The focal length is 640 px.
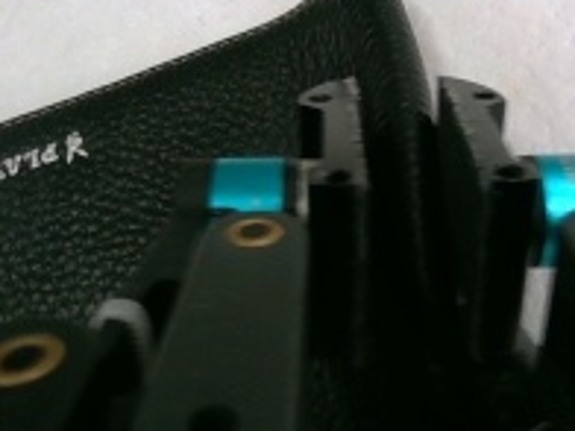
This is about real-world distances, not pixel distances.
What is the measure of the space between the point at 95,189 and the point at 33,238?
15 mm

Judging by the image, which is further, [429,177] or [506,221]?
[429,177]

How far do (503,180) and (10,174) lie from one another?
10.3cm

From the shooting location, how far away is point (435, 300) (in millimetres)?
98

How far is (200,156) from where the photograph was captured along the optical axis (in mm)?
125

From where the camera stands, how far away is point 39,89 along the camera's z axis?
0.511 feet

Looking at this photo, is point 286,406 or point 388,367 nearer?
point 286,406

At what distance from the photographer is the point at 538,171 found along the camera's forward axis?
0.080m

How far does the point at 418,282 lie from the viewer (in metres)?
0.100

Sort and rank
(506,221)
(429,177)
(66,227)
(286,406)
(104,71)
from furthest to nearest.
1. (104,71)
2. (66,227)
3. (429,177)
4. (506,221)
5. (286,406)

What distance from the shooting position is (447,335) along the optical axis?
3.78 inches

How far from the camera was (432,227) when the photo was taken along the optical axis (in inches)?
4.00

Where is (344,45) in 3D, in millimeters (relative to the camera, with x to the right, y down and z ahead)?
(12, -34, 125)

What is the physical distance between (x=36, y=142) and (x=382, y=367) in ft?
0.290

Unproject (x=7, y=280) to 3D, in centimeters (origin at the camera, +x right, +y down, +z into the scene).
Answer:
(-5.2, 1.2, 12.5)

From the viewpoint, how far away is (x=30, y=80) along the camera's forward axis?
0.158 metres

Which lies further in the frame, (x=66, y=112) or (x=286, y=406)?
(x=66, y=112)

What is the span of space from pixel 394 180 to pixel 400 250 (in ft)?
0.040

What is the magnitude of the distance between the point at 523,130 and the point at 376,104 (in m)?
0.029

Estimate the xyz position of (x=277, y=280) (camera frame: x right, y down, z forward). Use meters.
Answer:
(-0.001, 0.007, 0.067)

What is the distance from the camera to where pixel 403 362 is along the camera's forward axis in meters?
0.098

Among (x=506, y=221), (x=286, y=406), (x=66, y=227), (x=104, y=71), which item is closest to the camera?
(x=286, y=406)

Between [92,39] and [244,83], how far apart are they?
5.0cm
